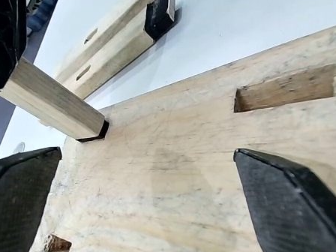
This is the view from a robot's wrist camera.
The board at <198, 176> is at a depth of 11.5 cm.
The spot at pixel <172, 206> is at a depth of 11.6 cm.
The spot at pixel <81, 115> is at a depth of 18.5 cm.
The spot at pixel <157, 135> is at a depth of 14.6 cm.
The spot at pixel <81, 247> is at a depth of 14.5 cm.
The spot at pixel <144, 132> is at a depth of 15.7 cm.
